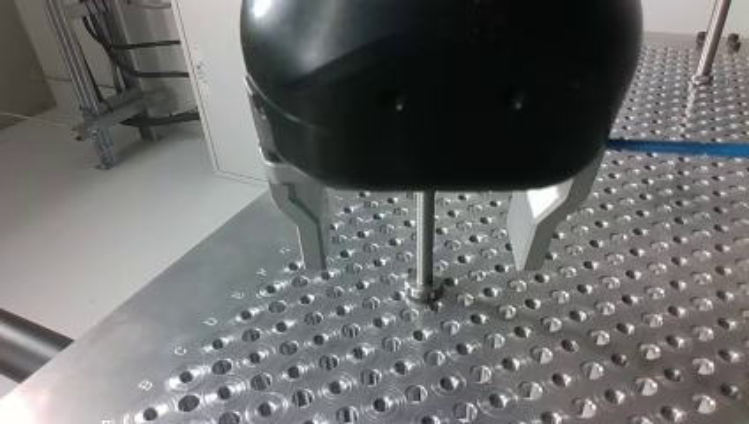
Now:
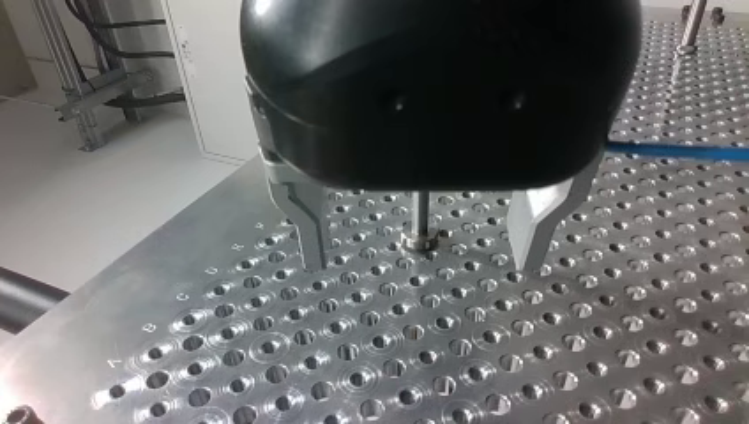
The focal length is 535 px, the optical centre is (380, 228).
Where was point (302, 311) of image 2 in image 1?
[302, 368]
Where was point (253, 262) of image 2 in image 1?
[253, 312]
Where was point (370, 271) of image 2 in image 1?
[372, 323]
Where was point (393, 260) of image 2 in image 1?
[396, 311]
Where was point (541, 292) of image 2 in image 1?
[550, 349]
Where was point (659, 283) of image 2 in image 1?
[674, 340]
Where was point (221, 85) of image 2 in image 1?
[235, 105]
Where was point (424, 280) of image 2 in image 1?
[429, 334]
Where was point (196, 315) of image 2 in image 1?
[194, 372]
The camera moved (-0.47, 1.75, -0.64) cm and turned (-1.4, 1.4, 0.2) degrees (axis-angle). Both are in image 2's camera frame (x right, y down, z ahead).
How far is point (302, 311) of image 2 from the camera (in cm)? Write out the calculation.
In image 1: (302, 368)
Lens distortion: small
Without the rotation = (302, 368) rotated by (1.4, -1.4, -0.2) degrees = (290, 355)
Disparity in y = 355 − 311 = 44 px
Pixels from centre = 355 − 228 = 127 px
Depth = (focal length × move down − pixels from centre × move ahead) ÷ disparity = (535 × 1.75 − 127 × (-0.64)) ÷ 44 = (936.25 − (-81.28)) ÷ 44 = 1017.53 ÷ 44 = 23.1 cm
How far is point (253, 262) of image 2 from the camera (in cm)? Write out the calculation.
In image 1: (253, 312)
Lens distortion: small
Without the rotation = (253, 312) rotated by (1.4, -1.4, -0.2) degrees = (240, 300)
Disparity in y = 300 − 262 = 38 px
Pixels from centre = 300 − 228 = 72 px
Depth = (focal length × move down − pixels from centre × move ahead) ÷ disparity = (535 × 1.75 − 72 × (-0.64)) ÷ 38 = (936.25 − (-46.08)) ÷ 38 = 982.33 ÷ 38 = 25.9 cm
